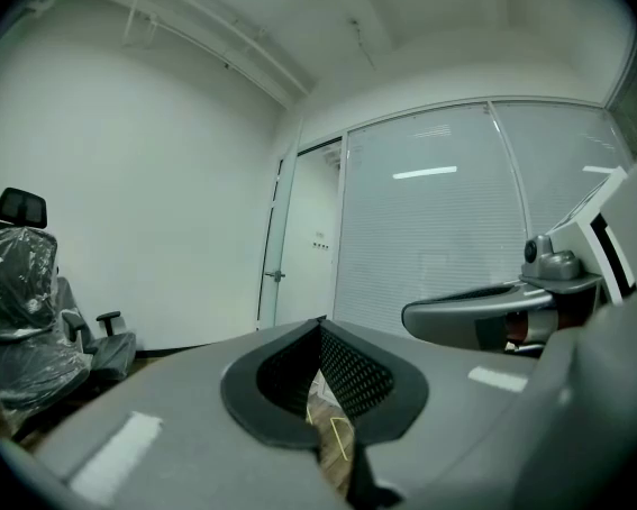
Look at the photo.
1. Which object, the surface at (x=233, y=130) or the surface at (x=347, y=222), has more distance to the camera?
the surface at (x=233, y=130)
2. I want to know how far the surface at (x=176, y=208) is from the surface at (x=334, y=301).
about 148.5 cm
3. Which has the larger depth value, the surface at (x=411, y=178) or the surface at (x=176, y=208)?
the surface at (x=176, y=208)
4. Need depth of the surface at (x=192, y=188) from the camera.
about 122.3 cm
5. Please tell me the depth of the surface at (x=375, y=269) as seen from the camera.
about 105.2 cm
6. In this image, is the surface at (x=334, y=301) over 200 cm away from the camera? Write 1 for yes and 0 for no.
0
